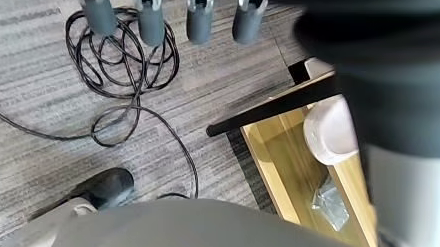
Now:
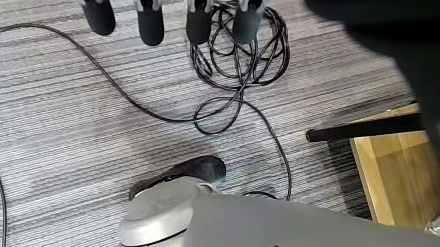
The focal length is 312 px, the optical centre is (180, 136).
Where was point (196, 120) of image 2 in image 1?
[94, 134]
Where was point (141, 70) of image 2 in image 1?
[22, 89]
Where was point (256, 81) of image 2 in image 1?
[151, 86]
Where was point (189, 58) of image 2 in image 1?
[76, 71]
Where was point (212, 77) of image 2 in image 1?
[104, 87]
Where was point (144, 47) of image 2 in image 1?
[22, 64]
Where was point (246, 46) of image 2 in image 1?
[135, 53]
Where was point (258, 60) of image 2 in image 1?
[148, 65]
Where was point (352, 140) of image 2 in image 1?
[242, 129]
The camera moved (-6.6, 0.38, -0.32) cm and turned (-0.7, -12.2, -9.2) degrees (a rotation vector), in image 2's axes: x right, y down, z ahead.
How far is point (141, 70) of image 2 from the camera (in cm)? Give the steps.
In image 1: (22, 89)
Lens distortion: small
Corrected for the turn = (22, 89) rotated by (0.7, 12.2, 9.2) degrees = (107, 71)
Parallax in x = 107 - 141 = -34 px
Pixels from centre = 107 - 180 = -73 px
Depth = (focal length · move right - pixels from centre · move ahead) / parallax = (312 · (-6.6) - (-73) · (-0.32)) / (-34) = (-2059.2 - 23.36) / (-34) = -2082.56 / (-34) = 61.3 cm
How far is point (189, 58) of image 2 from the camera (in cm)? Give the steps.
In image 1: (76, 71)
Lens distortion: small
Corrected for the turn = (76, 71) rotated by (0.7, 12.2, 9.2) degrees = (157, 60)
Parallax in x = 157 - 189 = -32 px
Pixels from centre = 157 - 180 = -23 px
Depth = (focal length · move right - pixels from centre · move ahead) / parallax = (312 · (-6.6) - (-23) · (-0.32)) / (-32) = (-2059.2 - 7.36) / (-32) = -2066.56 / (-32) = 64.6 cm
